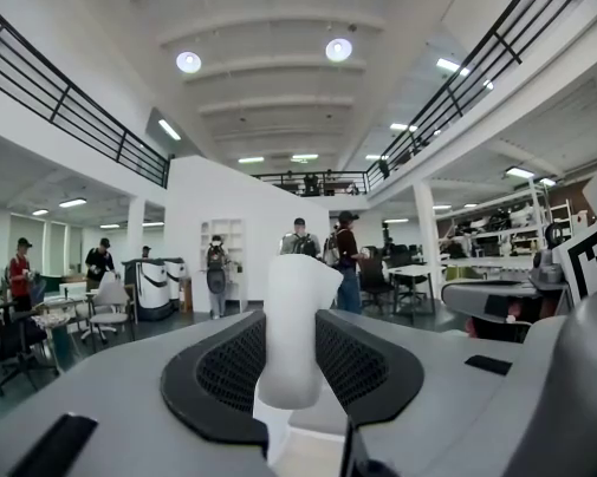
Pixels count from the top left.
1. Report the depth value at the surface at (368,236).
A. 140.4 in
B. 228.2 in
B. 228.2 in
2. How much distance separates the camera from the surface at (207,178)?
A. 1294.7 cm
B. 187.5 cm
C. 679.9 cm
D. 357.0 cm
D. 357.0 cm
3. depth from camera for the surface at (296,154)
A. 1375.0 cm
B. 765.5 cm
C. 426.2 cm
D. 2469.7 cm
B. 765.5 cm
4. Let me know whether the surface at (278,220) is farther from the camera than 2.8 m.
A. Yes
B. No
A. Yes
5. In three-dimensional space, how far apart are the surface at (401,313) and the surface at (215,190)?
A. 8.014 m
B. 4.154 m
B. 4.154 m
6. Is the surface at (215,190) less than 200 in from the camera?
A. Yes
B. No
A. Yes
